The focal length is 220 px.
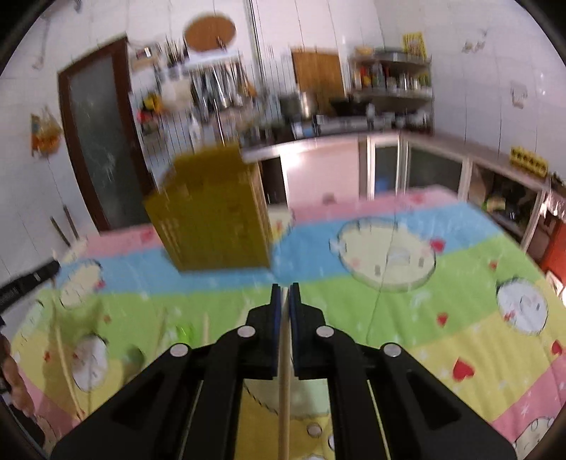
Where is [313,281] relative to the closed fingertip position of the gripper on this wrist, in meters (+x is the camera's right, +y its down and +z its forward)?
(0.036, 0.024, 0.136)

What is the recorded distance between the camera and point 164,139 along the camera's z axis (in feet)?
4.137

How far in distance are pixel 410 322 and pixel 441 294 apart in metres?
0.058

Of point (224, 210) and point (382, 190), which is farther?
point (382, 190)

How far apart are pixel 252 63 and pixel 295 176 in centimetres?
94.1

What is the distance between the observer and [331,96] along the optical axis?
151.6cm

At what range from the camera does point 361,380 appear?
2.03 inches

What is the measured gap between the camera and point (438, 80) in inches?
44.85

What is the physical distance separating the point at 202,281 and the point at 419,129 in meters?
1.858

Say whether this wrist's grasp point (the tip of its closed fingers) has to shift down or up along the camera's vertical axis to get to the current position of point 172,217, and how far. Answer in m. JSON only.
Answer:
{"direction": "up", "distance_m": 0.056}

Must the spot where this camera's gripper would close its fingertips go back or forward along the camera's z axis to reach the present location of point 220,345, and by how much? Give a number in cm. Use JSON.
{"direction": "back", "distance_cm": 6.0}

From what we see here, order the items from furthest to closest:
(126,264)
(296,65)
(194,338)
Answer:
1. (296,65)
2. (126,264)
3. (194,338)

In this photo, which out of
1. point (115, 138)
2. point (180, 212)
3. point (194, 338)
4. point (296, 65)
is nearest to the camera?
point (194, 338)

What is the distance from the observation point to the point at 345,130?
3.875 feet

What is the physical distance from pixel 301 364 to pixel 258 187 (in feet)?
0.799

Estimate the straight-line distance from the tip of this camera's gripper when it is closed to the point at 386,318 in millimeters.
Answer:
138

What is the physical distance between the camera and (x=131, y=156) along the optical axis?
4.000 feet

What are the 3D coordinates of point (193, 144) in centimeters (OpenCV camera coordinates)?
(-61.5, -59.7, 131.1)

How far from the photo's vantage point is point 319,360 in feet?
0.222

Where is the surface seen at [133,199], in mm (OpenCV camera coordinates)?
(-1156, -255, 1369)

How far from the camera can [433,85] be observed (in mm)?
1215

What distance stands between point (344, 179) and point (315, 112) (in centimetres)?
47.0

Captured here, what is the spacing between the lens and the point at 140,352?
0.189 metres

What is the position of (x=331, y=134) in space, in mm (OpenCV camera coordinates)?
(272, -552, 1130)

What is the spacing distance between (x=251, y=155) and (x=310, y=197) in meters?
0.471

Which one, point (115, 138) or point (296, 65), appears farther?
point (296, 65)
